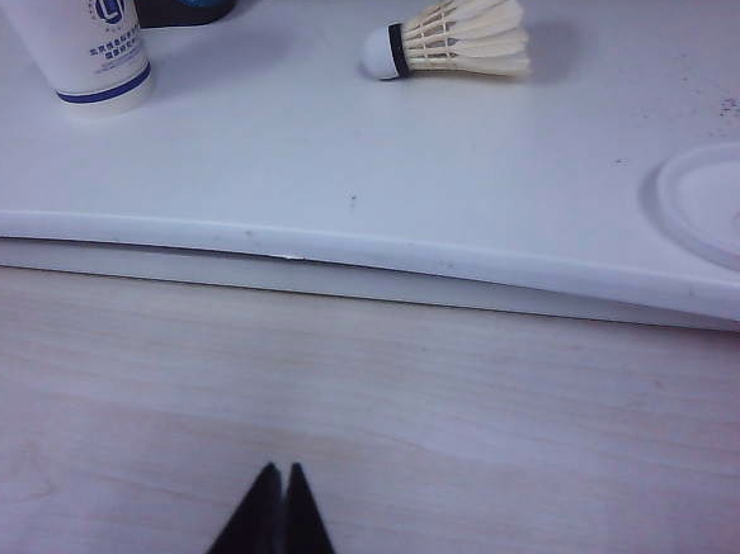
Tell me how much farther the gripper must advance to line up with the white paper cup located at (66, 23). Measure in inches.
About 9.4 inches along the axis.

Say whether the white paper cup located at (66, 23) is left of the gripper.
Yes

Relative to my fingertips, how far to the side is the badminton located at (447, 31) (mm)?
58 millimeters to the right or so.

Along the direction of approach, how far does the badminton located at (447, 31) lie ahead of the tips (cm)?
About 24.9 centimeters, forward only.

